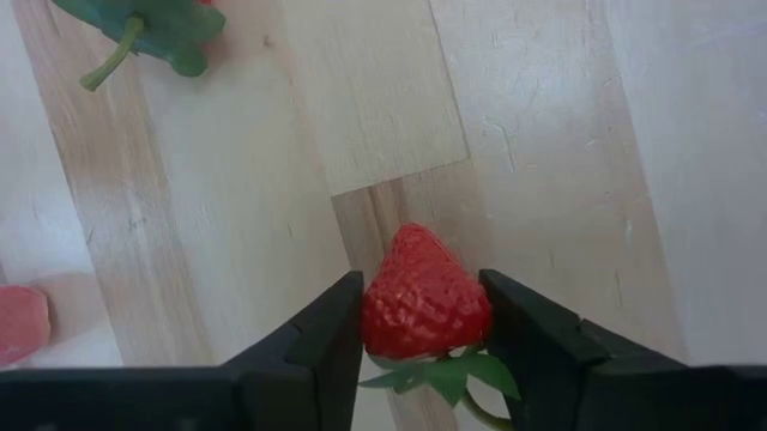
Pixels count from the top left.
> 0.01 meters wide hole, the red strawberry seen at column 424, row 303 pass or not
No.
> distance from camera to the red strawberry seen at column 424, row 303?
The red strawberry seen at column 424, row 303 sits about 0.087 meters away.
